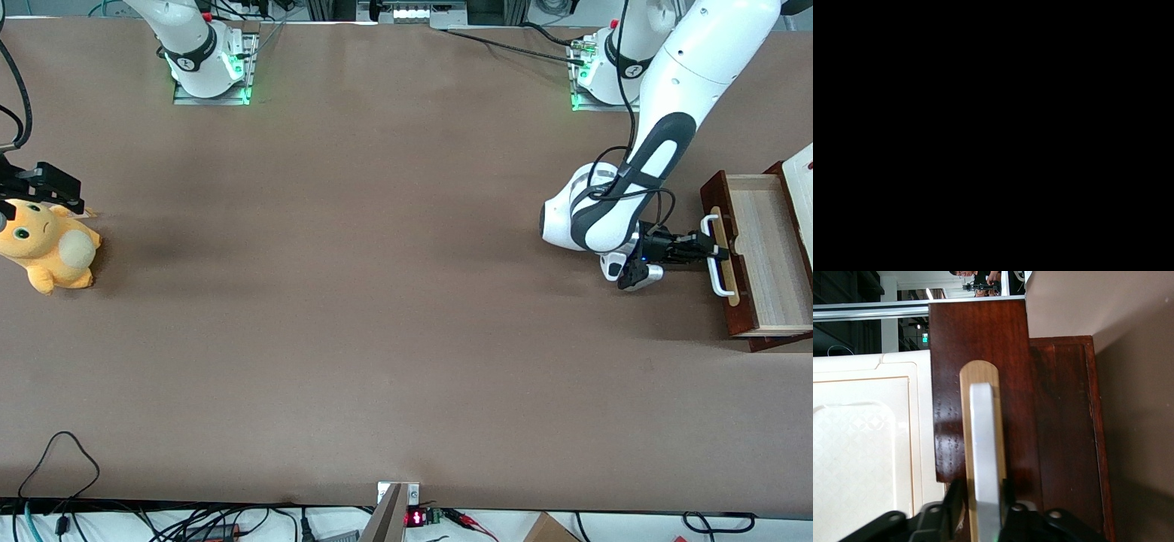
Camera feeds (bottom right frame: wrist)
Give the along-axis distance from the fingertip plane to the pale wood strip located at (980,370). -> 0.5 inches
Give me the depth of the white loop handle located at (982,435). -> 5.3 inches
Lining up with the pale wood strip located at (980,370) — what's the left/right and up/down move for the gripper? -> 0.0 inches right and 3.2 inches up
